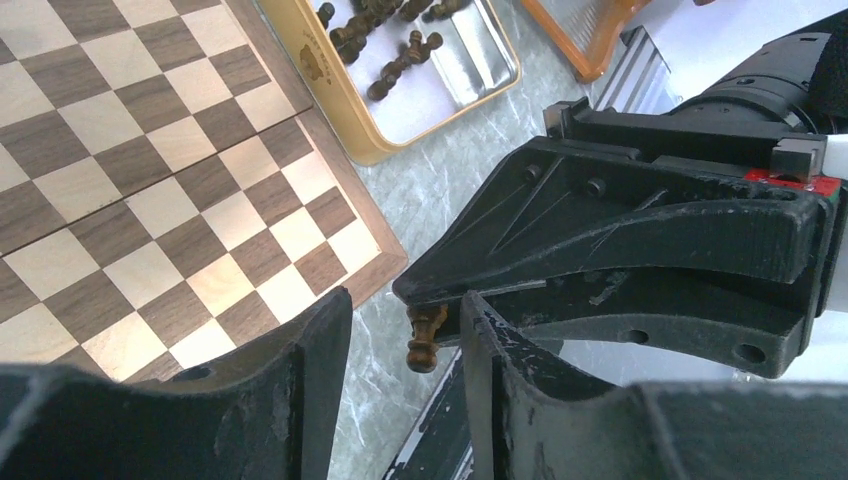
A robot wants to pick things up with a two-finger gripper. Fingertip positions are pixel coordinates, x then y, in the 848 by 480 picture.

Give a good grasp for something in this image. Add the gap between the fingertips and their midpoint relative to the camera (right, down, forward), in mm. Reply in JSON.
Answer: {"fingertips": [[378, 73], [379, 107]], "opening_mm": 32, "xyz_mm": [-39, -134, 378]}

